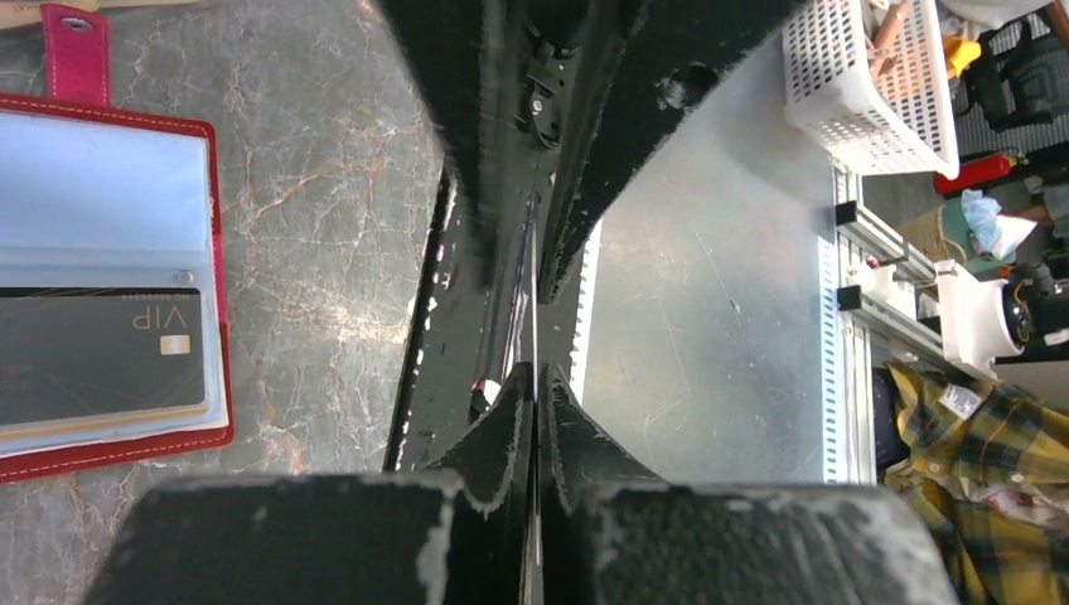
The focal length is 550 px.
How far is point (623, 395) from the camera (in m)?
0.412
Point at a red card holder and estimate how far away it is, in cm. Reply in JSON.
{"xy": [76, 87], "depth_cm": 24.1}
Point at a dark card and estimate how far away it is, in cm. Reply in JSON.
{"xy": [101, 345], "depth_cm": 22.6}
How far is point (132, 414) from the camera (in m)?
0.229
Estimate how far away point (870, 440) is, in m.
0.643
